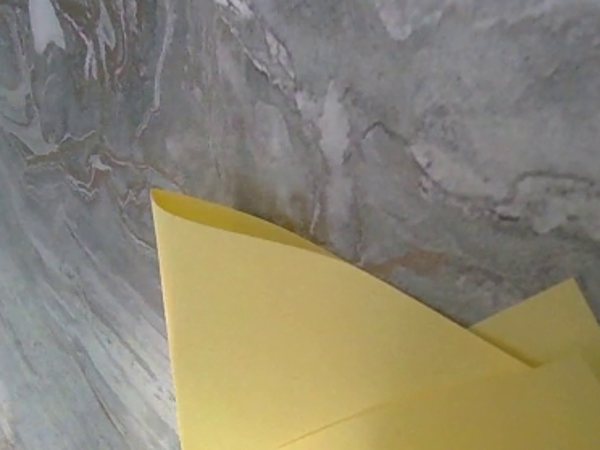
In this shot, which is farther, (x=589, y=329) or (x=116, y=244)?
(x=116, y=244)

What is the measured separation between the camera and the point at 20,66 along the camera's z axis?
18.0 cm

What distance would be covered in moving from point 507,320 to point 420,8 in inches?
1.32

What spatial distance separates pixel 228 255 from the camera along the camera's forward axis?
0.105 metres

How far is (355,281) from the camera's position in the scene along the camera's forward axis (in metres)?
0.084

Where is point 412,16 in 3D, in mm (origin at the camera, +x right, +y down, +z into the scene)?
(12, -22, 67)

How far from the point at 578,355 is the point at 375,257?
2.9 cm

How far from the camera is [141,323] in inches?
6.02

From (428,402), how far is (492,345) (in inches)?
0.58

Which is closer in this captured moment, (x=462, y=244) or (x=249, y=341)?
(x=462, y=244)

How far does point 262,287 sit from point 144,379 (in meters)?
0.075

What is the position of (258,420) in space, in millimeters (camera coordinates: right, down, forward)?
(-7, 35, 111)

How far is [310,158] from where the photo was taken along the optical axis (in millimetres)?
86

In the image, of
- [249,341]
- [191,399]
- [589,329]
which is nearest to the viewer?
[589,329]

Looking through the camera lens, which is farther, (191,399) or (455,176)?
(191,399)

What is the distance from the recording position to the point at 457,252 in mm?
68

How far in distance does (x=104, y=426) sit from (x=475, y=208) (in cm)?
17.4

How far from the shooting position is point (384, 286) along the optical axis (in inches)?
3.11

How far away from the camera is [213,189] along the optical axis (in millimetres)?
109

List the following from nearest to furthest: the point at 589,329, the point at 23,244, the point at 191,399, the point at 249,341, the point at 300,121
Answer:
1. the point at 589,329
2. the point at 300,121
3. the point at 249,341
4. the point at 191,399
5. the point at 23,244

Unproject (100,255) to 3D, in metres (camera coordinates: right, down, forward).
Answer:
(-0.050, 0.008, 0.165)

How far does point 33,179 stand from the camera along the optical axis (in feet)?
0.649

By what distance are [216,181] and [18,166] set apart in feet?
0.410
